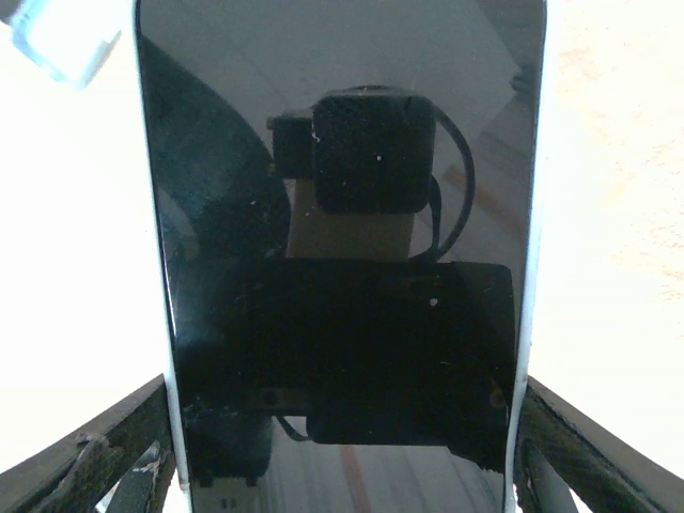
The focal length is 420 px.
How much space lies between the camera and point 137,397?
7.7cm

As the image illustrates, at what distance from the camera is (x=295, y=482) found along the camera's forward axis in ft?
0.288

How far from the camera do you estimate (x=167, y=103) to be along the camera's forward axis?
2.86 inches

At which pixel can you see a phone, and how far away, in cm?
(342, 160), 7.4 cm

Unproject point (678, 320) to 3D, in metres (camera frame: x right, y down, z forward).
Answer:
(0.133, 0.026, 0.164)

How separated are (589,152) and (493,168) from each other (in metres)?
0.136

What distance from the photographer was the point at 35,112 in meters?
0.275

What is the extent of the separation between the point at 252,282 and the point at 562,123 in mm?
168

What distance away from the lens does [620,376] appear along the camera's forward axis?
167mm

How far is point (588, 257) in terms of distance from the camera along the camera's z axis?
17.5 cm

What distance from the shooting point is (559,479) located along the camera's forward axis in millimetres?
79

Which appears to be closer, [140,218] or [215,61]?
[215,61]

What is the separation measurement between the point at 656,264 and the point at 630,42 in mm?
97

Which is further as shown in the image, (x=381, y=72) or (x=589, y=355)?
(x=589, y=355)

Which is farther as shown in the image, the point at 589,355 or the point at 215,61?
the point at 589,355

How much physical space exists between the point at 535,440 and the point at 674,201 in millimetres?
144

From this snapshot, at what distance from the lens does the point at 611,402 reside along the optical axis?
0.167m

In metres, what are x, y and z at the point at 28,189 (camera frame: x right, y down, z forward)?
(-0.201, -0.041, 0.269)
